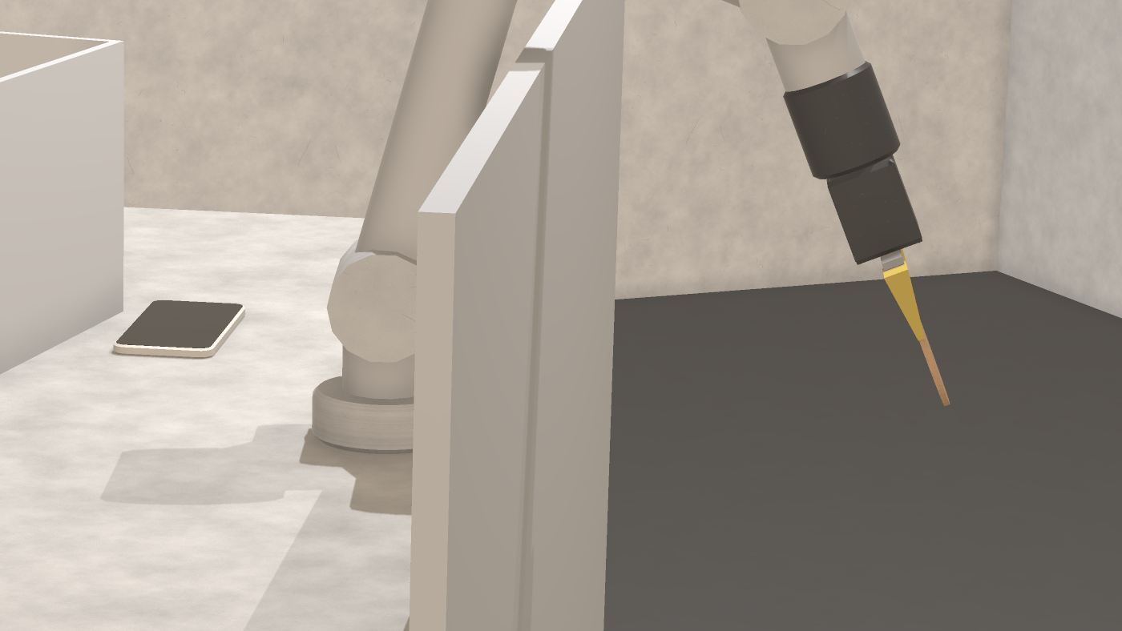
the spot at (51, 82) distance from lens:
2.67 m.
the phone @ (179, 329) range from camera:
2.76 m.
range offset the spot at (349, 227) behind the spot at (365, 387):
0.74 m.
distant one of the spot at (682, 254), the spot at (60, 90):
The spot at (682, 254).
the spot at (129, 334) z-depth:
2.74 m.
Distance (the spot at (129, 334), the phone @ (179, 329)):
0.04 m.
